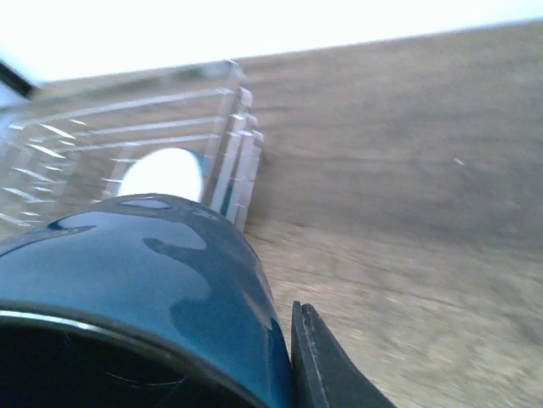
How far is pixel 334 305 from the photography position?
27.4 cm

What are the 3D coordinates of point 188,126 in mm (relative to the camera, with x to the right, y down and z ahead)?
(-111, -106, 451)

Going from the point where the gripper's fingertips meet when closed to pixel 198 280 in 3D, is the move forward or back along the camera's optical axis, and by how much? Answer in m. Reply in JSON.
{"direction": "back", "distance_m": 0.025}

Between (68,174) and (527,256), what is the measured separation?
0.578 m

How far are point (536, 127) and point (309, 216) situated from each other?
0.676 feet

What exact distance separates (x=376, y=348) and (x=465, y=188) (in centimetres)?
15.0

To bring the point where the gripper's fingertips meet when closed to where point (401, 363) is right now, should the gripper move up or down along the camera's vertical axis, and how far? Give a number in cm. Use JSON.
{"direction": "down", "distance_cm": 8.1}

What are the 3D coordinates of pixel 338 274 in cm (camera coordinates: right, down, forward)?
(5.9, 6.1, 28.5)

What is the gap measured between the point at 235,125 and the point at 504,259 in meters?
0.233

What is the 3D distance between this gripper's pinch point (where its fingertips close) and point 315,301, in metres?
0.196

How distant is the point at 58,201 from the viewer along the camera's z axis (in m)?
0.492

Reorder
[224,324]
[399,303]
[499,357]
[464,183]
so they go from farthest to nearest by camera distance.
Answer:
[464,183] > [399,303] > [499,357] > [224,324]

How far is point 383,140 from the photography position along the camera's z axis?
0.327 meters

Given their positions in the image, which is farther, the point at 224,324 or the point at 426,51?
the point at 426,51

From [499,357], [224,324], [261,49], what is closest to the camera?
[224,324]

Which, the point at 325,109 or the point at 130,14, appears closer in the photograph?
the point at 325,109

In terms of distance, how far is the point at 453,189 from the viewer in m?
0.279

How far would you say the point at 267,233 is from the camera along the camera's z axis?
1.082 ft

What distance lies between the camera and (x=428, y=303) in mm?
249

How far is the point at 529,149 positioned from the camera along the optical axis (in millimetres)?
270

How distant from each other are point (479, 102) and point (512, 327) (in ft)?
0.652

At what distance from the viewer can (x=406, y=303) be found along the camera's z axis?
0.254 meters

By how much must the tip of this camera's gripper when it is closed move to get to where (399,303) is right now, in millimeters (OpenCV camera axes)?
(99, 43, 161)

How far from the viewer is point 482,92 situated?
309 millimetres

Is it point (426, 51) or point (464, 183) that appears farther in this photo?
point (426, 51)

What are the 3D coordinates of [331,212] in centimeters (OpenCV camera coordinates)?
(5.8, 0.8, 31.3)

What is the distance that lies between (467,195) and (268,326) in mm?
258
